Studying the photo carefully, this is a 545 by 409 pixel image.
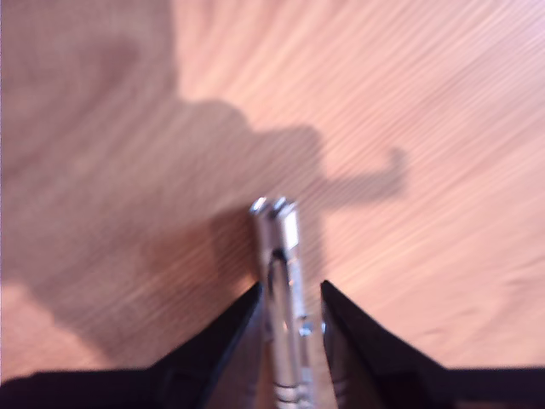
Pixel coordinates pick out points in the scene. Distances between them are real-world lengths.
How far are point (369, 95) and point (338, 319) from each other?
0.114 meters

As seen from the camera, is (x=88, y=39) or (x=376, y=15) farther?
(x=376, y=15)

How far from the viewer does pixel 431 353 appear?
0.726 feet

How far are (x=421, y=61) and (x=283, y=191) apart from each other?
8.8cm

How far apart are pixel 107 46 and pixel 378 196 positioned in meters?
0.133

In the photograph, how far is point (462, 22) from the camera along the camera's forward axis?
0.592ft

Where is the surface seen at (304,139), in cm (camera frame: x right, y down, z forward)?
(1.0, -3.3, 17.4)

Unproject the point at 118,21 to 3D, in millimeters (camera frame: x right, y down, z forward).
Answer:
(-60, -70, 143)

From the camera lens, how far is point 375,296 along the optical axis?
0.203 meters

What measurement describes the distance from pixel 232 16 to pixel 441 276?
0.166 metres

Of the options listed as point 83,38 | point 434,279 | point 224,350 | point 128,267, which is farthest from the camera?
point 434,279

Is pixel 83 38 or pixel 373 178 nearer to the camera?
pixel 83 38

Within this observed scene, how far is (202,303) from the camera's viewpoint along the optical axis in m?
0.178

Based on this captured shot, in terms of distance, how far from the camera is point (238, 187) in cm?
17.0

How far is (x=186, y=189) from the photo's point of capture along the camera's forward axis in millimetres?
165

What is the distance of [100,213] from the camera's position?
0.158 meters

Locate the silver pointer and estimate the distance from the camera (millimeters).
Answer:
(277,231), 166 millimeters

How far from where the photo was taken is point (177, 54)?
151 mm
